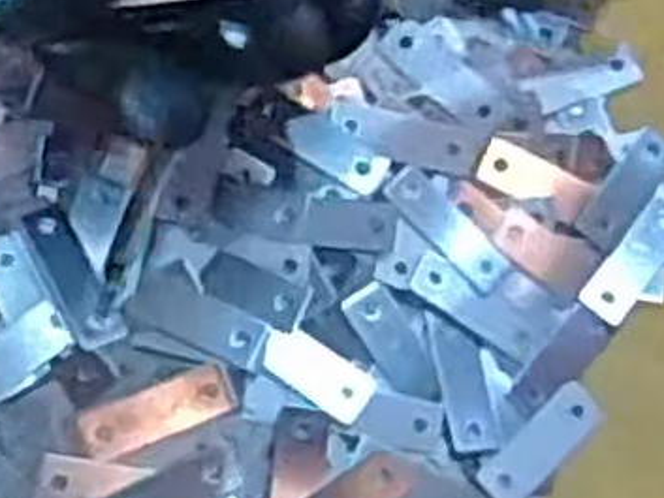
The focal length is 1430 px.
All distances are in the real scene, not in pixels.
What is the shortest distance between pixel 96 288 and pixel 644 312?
13.2cm

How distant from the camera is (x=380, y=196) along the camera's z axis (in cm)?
34.5

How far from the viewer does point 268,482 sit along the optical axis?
324 mm

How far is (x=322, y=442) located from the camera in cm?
32.6

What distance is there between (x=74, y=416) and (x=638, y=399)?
133 millimetres

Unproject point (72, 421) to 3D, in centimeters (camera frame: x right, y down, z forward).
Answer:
(-5.8, 3.9, 31.8)

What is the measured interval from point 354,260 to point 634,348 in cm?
7.2

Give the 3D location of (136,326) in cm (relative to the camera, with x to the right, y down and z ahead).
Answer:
(-4.5, 1.8, 32.5)

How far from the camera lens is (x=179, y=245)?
1.092 feet

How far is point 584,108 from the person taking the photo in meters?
0.366

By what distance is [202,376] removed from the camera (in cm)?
32.5

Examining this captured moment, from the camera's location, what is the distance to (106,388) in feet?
1.053

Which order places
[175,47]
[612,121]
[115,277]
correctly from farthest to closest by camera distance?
[612,121], [115,277], [175,47]

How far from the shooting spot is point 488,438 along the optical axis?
0.332m

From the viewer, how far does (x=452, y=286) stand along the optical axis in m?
0.342

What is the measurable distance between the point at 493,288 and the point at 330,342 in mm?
43

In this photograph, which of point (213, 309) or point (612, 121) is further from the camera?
point (612, 121)

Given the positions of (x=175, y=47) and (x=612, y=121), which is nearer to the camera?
(x=175, y=47)

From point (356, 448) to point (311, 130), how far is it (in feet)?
0.254

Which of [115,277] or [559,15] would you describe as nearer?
[115,277]

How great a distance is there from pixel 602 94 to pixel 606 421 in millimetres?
86

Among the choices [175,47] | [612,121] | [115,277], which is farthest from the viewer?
[612,121]

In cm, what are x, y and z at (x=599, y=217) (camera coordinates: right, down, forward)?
(6.6, -0.8, 35.4)
